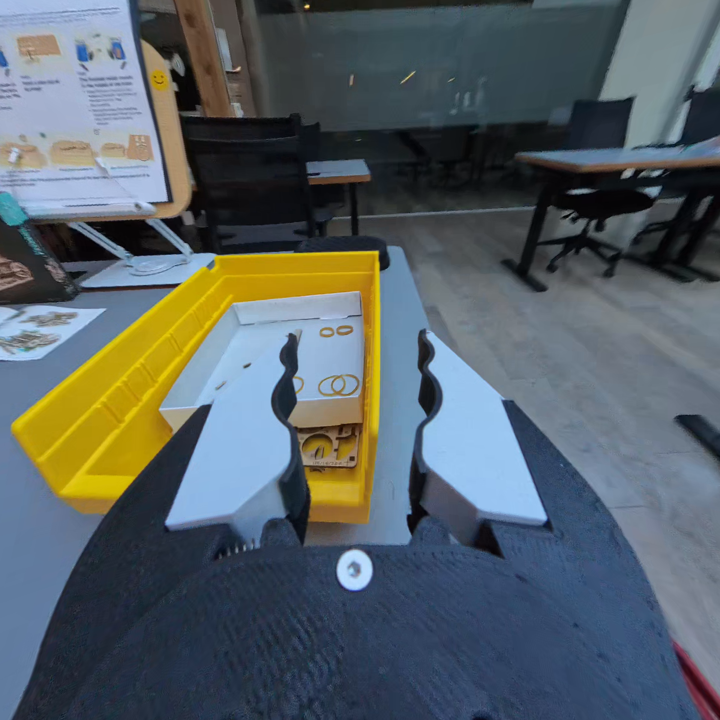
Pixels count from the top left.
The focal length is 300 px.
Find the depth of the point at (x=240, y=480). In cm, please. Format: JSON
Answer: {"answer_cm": 6.9}
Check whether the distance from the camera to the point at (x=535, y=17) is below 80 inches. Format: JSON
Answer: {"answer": false}
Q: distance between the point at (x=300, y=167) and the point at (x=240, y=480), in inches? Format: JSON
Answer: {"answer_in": 55.4}
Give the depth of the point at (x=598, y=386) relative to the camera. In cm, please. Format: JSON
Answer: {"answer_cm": 134.9}
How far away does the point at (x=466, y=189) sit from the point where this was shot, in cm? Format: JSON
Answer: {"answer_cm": 421.8}
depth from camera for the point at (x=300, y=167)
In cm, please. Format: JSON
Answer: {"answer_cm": 120.7}
